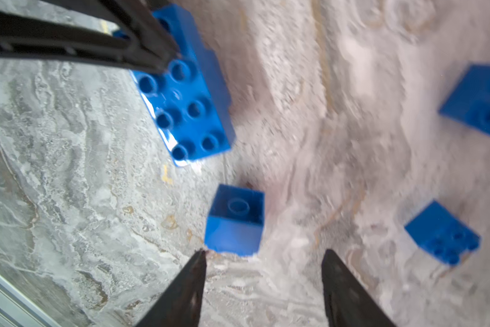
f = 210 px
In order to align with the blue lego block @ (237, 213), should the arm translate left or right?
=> left
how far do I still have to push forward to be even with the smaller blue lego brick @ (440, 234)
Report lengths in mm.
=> 45 mm
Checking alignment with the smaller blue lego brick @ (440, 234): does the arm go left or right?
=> right
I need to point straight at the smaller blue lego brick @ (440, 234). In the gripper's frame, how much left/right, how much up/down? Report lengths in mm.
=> 127 mm to the right, then 33 mm down
